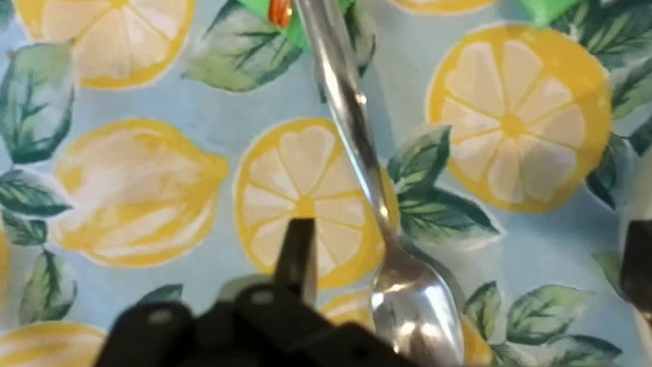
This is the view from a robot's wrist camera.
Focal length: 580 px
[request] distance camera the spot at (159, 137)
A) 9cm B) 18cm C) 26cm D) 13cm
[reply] C)
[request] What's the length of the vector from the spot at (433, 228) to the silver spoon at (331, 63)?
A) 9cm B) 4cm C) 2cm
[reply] A)
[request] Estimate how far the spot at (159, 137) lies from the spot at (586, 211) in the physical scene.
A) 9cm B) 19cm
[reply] B)
